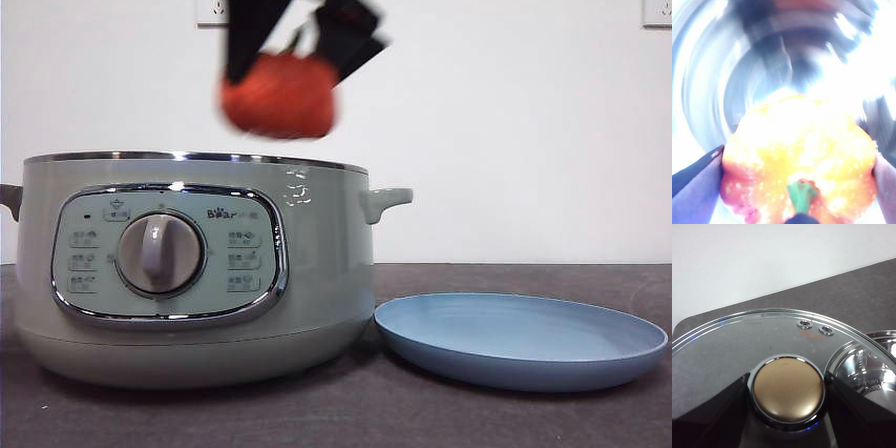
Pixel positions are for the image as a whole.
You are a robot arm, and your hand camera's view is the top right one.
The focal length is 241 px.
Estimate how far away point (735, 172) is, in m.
0.110
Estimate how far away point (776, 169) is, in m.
0.109
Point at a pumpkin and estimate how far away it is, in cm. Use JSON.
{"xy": [799, 164], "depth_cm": 10.9}
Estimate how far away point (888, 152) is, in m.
0.234
